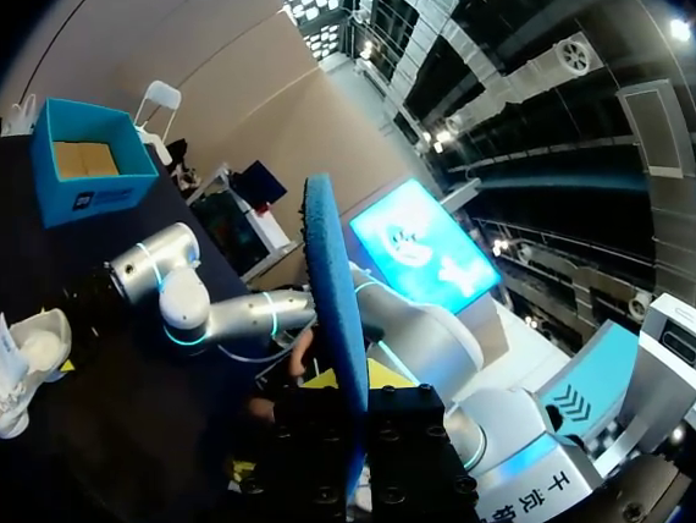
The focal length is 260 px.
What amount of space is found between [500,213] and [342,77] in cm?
524.6

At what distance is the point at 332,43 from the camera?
15.526 ft

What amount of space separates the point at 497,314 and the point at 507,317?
1.055m

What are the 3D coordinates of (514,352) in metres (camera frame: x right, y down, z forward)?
(1.884, 1.045, 2.365)

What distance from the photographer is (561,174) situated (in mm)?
3054

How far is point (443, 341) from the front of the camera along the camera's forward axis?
0.857ft

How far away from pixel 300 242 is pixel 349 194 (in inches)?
23.10

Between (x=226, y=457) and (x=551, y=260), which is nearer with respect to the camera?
(x=226, y=457)

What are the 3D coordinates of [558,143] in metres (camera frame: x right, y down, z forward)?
(3.386, -1.934, 2.812)

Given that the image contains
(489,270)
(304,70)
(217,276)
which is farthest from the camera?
(304,70)

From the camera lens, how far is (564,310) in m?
4.375

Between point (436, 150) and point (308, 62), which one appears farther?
point (436, 150)

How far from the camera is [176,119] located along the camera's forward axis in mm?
1803

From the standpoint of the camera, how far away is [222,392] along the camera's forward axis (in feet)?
1.786

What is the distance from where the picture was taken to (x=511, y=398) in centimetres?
36.9

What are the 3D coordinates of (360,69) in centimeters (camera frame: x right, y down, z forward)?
(26.1, -499.2, 534.7)

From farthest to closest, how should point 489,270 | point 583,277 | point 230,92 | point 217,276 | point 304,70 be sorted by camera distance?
point 583,277 > point 304,70 > point 230,92 > point 489,270 > point 217,276

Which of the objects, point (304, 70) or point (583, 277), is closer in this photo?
point (304, 70)

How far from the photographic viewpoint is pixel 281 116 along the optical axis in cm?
217.5

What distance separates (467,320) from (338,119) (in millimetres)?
2178

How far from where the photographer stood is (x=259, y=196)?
1679 millimetres

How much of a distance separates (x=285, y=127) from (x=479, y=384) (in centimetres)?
328.8

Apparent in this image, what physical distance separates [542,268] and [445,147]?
382.6 cm
